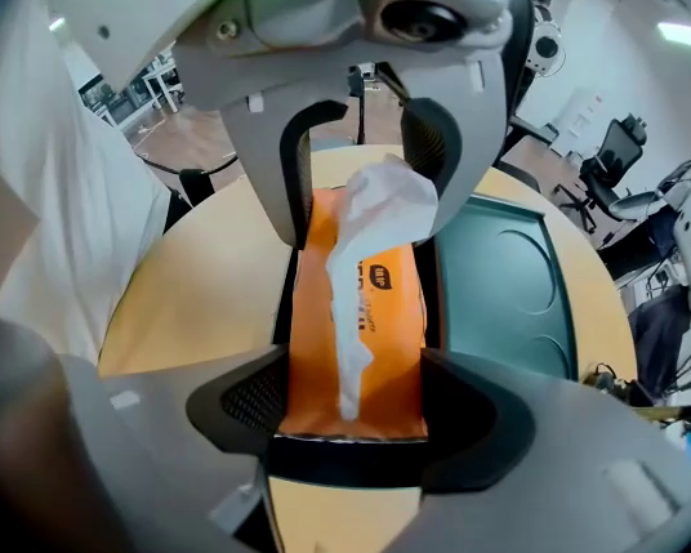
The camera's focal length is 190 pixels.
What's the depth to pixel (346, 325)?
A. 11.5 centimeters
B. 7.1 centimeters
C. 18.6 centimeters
B. 7.1 centimeters

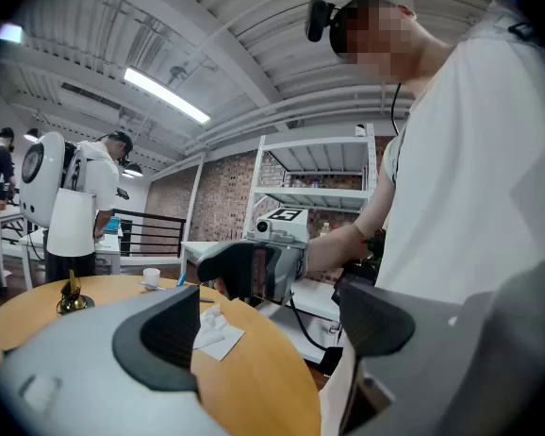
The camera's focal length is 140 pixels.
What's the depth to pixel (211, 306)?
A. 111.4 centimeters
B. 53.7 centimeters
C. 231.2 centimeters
B. 53.7 centimeters

